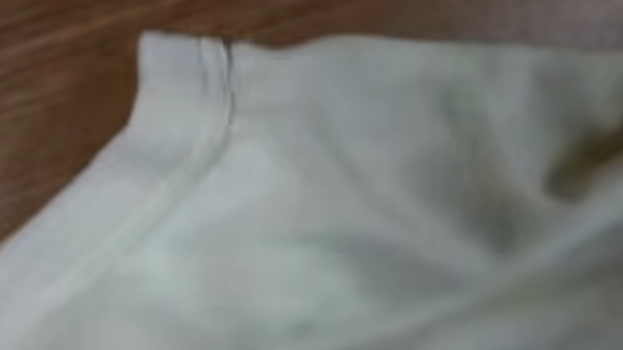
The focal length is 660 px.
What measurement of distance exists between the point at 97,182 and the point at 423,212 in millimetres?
60

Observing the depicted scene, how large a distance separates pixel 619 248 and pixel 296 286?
7.6 cm

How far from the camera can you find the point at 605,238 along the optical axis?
14.2 cm

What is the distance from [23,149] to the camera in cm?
11.8

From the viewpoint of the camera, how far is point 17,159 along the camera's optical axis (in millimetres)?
117

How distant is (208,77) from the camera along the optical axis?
0.118m

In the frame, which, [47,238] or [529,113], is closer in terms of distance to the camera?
[47,238]

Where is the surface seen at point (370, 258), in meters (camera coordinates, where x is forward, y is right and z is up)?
(0.125, 0.011, -0.016)

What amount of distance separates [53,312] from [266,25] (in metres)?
0.066

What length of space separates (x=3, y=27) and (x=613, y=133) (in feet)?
0.403

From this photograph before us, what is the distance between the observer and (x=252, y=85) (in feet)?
0.390

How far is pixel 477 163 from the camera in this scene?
0.425 feet

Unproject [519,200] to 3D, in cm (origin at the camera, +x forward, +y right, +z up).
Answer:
(13.3, 4.3, -0.5)

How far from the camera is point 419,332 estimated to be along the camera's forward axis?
0.426 feet

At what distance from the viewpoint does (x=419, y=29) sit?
138 millimetres

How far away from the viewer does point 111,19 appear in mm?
123

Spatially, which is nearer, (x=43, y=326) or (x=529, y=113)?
(x=43, y=326)

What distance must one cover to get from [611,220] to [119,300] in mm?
104

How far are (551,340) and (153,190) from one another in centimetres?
9.2

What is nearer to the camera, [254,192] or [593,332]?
[254,192]

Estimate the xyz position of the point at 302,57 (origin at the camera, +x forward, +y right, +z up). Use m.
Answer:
(0.123, -0.002, 0.021)
